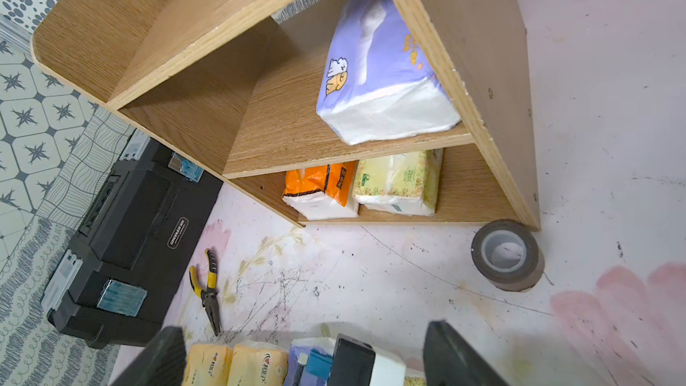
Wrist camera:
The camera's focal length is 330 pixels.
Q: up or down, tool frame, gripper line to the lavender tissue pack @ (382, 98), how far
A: 0.7 inches up
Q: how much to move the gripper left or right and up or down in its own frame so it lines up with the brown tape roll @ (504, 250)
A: 7.6 inches right and 5.2 inches down
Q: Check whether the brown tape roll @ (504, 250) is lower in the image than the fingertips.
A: no
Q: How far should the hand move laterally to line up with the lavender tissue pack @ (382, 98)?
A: 2.1 inches right
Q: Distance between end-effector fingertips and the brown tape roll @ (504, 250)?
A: about 11.6 inches
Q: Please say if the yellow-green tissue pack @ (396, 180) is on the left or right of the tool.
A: right
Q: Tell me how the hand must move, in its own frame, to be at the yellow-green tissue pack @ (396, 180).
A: 4.2 inches right, 4.3 inches down and 10.5 inches forward
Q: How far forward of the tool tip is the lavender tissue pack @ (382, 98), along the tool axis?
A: about 6.0 inches
